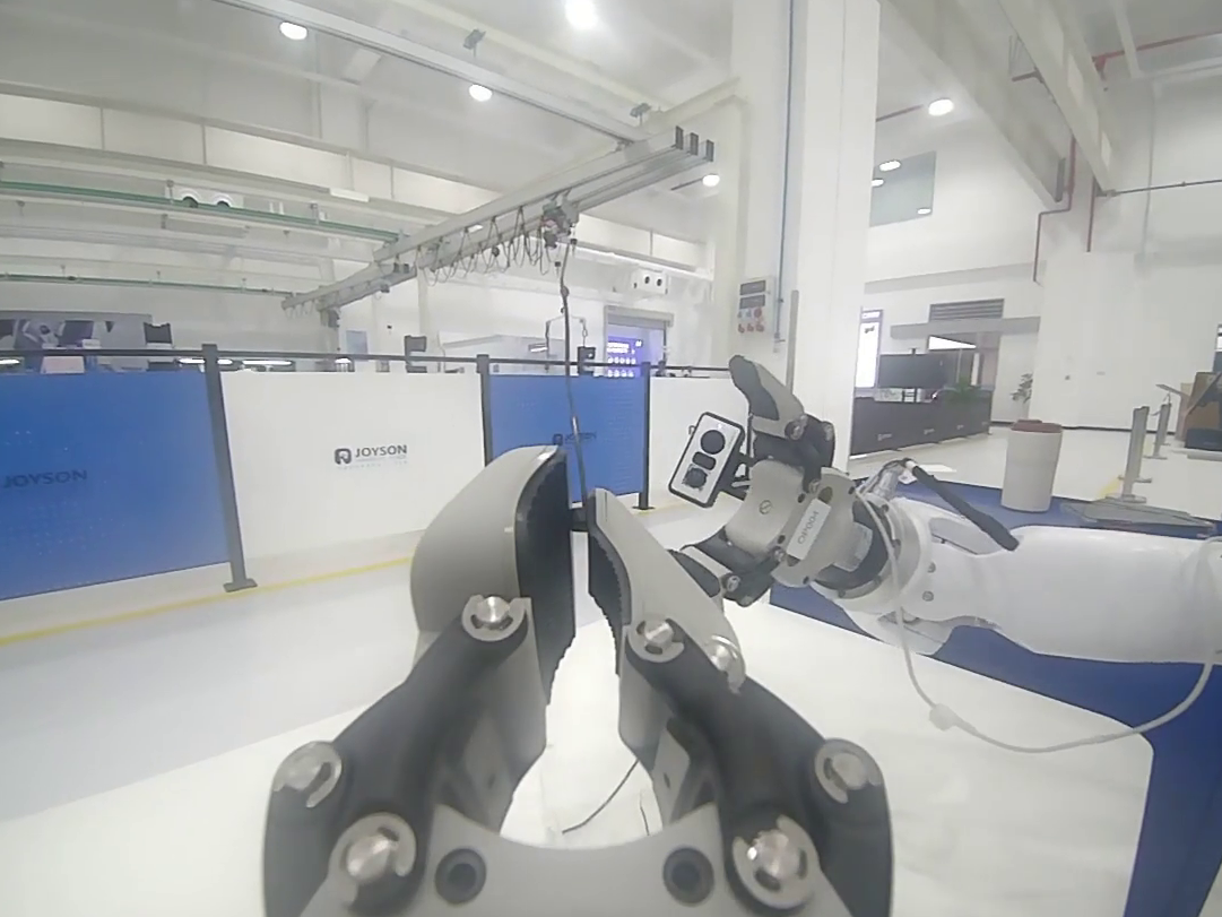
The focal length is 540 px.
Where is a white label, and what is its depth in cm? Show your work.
Position in the image: (812, 525)
Edges: (793, 558), (823, 502)
Span in the image = √((823 − 793)² + (558 − 502)²) = 64 px
Physical span ≈ 3.6 cm
Distance from the camera = focal length × physical span / span in the image = 540 × 3.6 / 64 = 30.4 cm
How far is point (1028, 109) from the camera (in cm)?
544.3
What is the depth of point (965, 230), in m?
5.930
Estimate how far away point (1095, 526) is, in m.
0.680
